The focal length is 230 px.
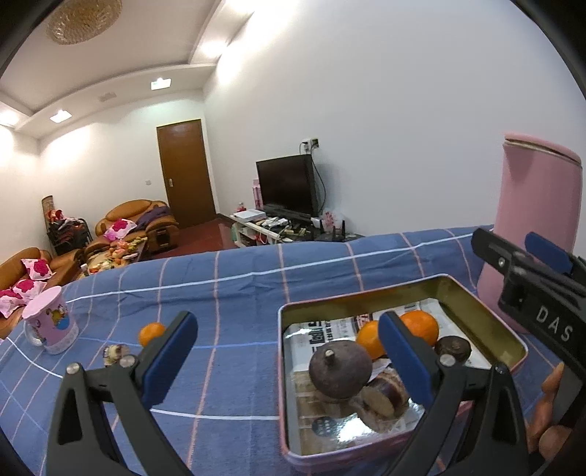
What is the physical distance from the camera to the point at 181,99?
3.330 m

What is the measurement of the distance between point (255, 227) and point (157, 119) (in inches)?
135.12

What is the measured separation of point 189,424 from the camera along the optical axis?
0.135 m

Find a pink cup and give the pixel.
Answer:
[51,322]

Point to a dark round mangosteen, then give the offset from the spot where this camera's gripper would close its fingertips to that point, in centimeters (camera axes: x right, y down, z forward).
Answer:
(339, 366), offset (3.8, 4.8, 1.1)

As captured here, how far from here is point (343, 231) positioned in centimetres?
134.5

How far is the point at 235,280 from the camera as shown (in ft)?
0.921

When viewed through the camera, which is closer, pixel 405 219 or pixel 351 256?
pixel 351 256

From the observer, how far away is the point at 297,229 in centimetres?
156.5

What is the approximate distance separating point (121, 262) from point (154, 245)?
145.4cm

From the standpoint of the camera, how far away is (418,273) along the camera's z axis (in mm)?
258

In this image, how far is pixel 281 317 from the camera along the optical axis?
0.666 ft

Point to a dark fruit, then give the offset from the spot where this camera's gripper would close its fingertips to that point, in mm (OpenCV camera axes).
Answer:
[454,346], offset (150, 51, 14)

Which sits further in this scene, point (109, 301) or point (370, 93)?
point (370, 93)

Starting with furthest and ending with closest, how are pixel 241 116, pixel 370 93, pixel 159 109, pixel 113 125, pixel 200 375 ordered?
pixel 159 109
pixel 113 125
pixel 241 116
pixel 370 93
pixel 200 375

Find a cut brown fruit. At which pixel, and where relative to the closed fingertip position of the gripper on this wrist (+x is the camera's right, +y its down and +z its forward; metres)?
(385,397), offset (0.068, 0.067, -0.011)

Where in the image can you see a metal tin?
(487, 309)

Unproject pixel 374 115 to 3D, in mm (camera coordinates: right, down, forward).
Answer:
(493, -755, 1021)

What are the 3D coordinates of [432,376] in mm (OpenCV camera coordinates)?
(51, 44, 56)

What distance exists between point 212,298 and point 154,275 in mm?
111

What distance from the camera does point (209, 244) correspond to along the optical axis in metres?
3.085

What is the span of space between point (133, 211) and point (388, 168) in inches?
147.26
